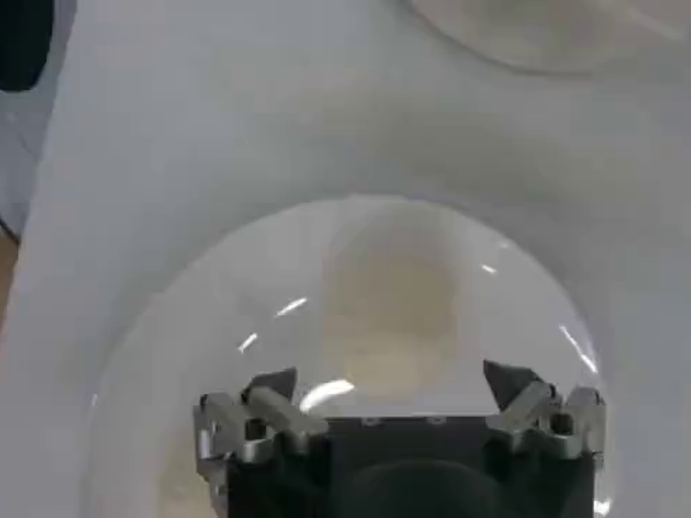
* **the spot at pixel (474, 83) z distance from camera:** 0.301m
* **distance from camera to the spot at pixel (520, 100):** 0.305m
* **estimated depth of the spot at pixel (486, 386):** 0.285m
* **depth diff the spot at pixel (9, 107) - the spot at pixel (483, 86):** 0.424m
